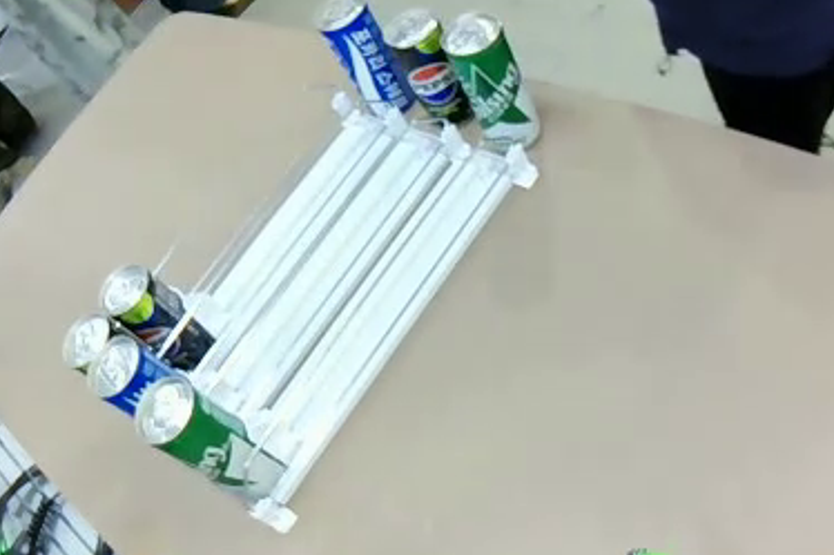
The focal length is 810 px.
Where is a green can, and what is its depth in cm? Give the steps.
Location: (179, 420)
Edge pixels: (190, 465), (229, 413)
Span in the image = √((229 - 190)² + (465 - 413)²) = 65 px
True span ≈ 4.7 cm
Depth = focal length · true span / span in the image = 810 · 4.7 / 65 = 58.6 cm
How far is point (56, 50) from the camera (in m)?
2.227
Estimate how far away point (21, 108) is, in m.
2.788
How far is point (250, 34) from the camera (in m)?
1.012
